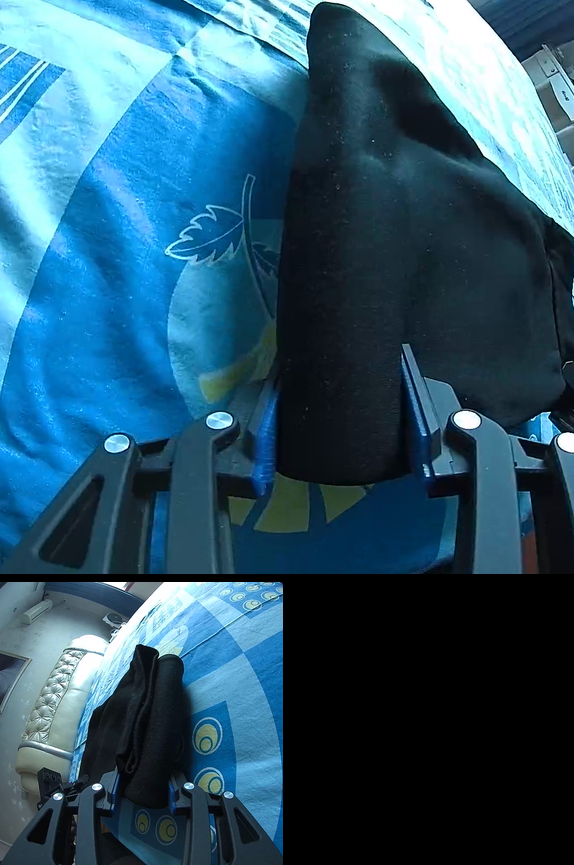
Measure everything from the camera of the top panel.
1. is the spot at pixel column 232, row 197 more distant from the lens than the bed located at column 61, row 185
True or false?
true
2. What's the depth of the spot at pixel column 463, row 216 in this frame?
17.2 centimeters from the camera.
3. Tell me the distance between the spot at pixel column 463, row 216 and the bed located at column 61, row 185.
roughly 19.2 centimeters
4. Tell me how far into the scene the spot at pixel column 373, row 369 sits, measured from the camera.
The depth is 9.3 centimeters.
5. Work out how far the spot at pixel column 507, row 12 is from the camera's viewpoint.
Roughly 173.4 centimeters.
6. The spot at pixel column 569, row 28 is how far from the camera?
159.5 centimeters, roughly.
